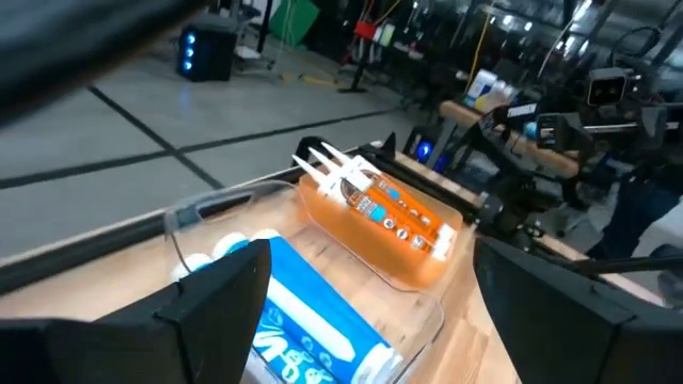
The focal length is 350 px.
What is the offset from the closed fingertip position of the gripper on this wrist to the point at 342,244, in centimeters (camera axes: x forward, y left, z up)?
(44.2, 1.3, -5.8)

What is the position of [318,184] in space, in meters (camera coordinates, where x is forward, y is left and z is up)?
(0.548, 0.040, 0.019)

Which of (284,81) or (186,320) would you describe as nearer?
(186,320)

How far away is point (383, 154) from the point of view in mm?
899

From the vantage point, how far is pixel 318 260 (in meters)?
0.51

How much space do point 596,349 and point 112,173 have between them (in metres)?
2.40

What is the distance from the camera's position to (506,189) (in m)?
0.75

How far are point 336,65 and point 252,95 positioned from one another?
1.99 metres

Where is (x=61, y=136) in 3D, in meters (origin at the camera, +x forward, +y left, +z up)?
(2.116, 1.749, 0.373)

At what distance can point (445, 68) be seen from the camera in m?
4.22

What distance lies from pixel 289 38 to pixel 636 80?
459.9 centimetres

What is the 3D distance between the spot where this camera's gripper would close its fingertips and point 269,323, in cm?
25.2

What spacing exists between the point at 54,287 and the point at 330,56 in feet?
18.03

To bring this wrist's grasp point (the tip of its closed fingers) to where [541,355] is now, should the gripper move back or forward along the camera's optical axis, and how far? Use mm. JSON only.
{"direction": "back", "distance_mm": 34}

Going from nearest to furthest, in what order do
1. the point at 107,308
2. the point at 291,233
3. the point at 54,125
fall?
the point at 107,308, the point at 291,233, the point at 54,125

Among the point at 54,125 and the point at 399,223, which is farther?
the point at 54,125

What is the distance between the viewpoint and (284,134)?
3.29m

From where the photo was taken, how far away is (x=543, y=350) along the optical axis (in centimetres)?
7.5

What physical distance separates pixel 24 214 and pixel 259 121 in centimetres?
206.7

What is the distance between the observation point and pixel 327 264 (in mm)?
508

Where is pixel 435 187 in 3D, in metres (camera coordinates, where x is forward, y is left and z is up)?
(0.844, -0.224, 0.022)

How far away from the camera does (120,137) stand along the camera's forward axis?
2326mm

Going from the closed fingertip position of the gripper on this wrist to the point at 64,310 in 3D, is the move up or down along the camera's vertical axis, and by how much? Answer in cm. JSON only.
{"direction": "down", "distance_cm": 9.0}

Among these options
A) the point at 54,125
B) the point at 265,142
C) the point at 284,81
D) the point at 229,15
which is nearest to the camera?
the point at 54,125

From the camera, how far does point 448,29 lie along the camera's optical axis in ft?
13.49

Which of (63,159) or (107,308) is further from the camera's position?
(63,159)

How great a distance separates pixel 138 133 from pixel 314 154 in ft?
7.61
